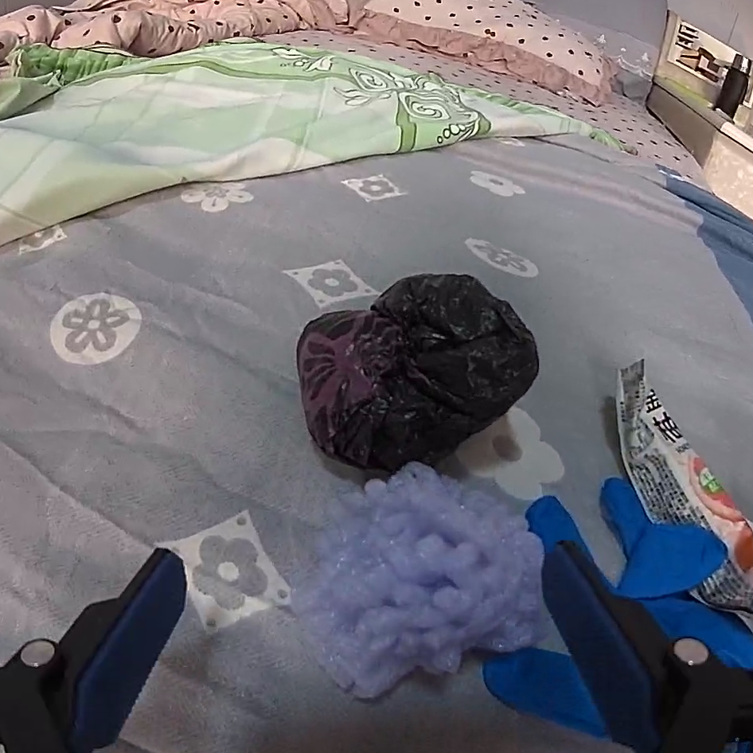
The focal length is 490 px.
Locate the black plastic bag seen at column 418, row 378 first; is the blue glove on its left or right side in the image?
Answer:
right
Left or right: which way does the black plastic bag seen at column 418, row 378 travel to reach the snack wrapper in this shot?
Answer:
right
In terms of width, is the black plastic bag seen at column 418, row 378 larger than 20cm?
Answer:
no
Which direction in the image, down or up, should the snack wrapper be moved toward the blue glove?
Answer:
down
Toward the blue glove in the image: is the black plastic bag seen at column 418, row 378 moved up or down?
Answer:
down
